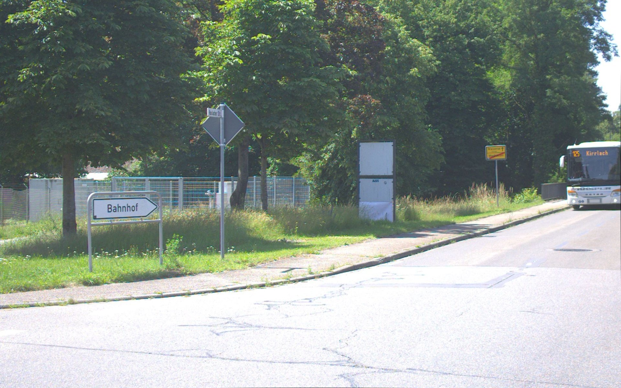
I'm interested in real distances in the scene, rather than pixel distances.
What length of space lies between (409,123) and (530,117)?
92.4ft

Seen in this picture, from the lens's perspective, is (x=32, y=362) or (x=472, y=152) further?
(x=472, y=152)

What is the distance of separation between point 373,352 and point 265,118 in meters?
20.8

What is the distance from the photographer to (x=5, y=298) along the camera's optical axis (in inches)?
585

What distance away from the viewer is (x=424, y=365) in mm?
9086

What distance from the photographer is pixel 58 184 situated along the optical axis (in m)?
62.6

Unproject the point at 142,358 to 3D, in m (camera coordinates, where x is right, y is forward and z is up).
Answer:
(-1.45, 9.69, -1.46)

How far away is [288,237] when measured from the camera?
27.2 m

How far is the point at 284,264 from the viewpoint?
20.0m

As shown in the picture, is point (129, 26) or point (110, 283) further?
point (129, 26)

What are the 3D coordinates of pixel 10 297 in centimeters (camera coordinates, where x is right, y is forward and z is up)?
(-401, 1490, -144)

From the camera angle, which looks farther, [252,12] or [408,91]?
[408,91]

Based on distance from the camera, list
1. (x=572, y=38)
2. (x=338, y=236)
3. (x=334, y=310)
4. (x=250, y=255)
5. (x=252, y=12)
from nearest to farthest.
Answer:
(x=334, y=310) < (x=250, y=255) < (x=338, y=236) < (x=252, y=12) < (x=572, y=38)

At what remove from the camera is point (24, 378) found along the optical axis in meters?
8.74

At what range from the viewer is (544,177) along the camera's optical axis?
246ft

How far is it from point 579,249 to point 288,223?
7375mm

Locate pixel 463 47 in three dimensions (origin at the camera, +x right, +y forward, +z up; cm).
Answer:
(998, 7162, 914)

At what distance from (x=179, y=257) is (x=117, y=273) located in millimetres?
1908

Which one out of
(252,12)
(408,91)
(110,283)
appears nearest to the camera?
(110,283)

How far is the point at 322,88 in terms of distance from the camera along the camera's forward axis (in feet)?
94.8

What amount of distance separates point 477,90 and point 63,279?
56254 mm

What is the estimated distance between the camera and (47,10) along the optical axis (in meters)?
23.4

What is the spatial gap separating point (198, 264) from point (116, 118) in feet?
20.0
